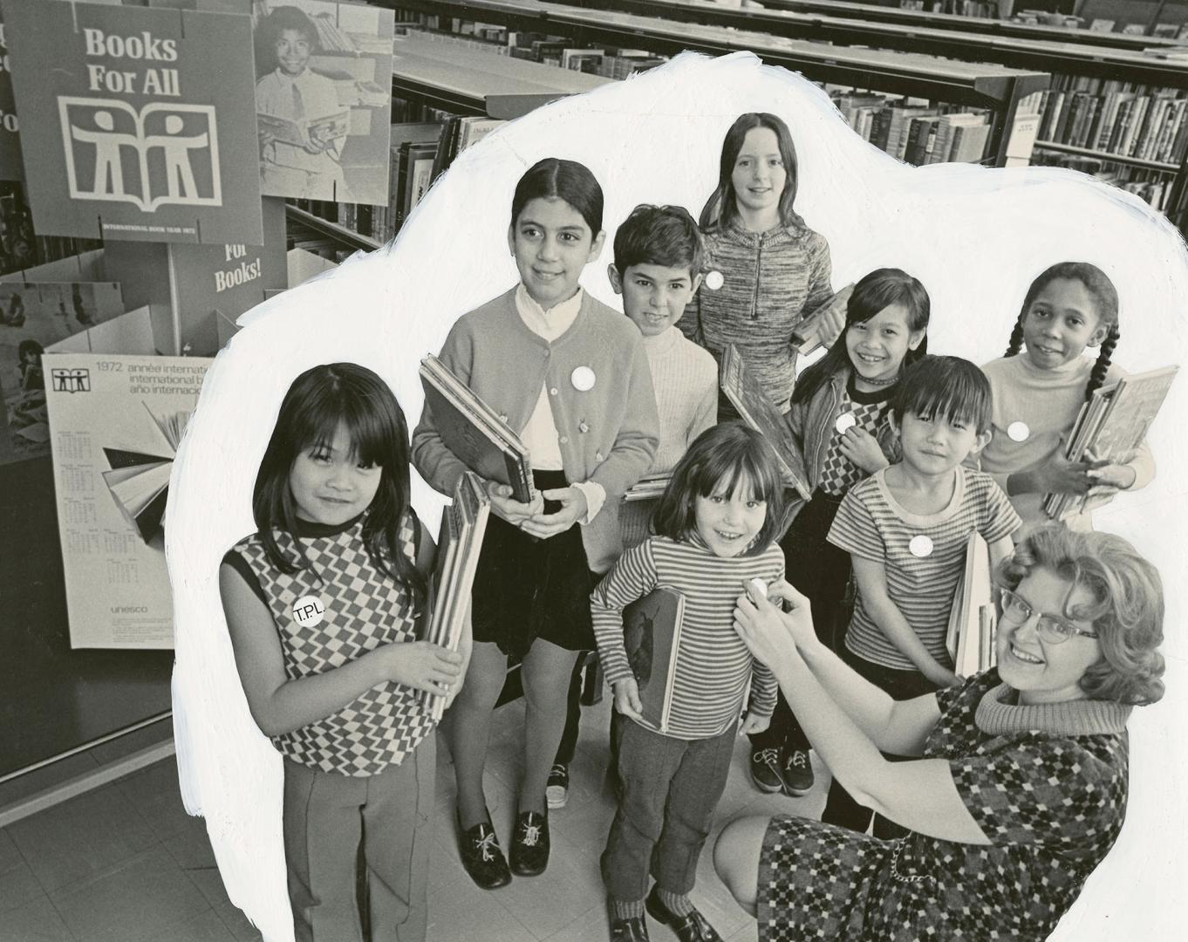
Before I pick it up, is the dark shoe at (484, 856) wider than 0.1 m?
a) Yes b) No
b) No

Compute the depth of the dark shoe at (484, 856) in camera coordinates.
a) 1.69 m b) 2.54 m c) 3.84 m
b) 2.54 m

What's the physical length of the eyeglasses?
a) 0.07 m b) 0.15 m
b) 0.15 m

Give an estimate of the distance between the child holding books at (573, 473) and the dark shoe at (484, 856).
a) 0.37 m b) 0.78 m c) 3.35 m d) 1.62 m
b) 0.78 m

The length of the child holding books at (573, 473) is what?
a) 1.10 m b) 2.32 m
a) 1.10 m

